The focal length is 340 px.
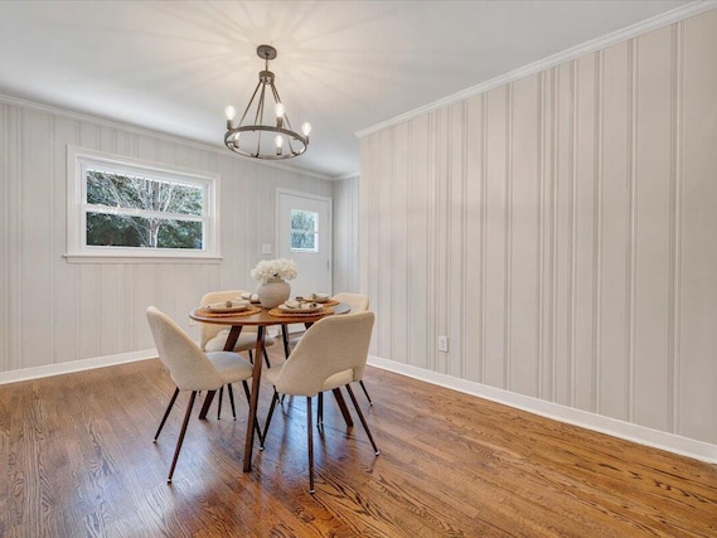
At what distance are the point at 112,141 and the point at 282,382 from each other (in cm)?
317

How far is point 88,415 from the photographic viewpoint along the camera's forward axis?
222 cm

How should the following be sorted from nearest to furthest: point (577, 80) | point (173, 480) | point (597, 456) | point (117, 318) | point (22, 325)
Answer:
1. point (173, 480)
2. point (597, 456)
3. point (577, 80)
4. point (22, 325)
5. point (117, 318)

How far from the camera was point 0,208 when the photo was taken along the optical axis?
269 centimetres

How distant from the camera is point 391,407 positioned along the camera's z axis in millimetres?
2446

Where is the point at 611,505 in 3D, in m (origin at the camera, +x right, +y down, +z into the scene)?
(1.09, 1.02, 1.52)

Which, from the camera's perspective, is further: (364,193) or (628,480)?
(364,193)

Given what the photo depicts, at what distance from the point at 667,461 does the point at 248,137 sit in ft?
13.5

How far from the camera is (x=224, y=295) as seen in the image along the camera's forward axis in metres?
2.67

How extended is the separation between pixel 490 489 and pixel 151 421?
2023 millimetres

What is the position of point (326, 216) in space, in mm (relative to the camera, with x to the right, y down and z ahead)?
(-505, -828, 5332)

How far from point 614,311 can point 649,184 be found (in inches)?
29.6

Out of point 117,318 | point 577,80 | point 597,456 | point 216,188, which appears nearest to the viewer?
point 597,456

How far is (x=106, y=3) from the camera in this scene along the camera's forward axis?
1742mm

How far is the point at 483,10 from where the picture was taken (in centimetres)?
185

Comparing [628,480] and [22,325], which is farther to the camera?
[22,325]

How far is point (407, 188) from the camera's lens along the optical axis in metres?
3.17

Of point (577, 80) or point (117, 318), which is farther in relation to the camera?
point (117, 318)

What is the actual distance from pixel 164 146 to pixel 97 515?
3.38 metres

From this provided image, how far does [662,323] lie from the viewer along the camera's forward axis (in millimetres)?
1973

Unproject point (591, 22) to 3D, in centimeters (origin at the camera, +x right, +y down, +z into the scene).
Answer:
(130, -138, 196)

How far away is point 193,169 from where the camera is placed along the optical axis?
12.5 feet

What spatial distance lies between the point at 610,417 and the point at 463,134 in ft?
7.20
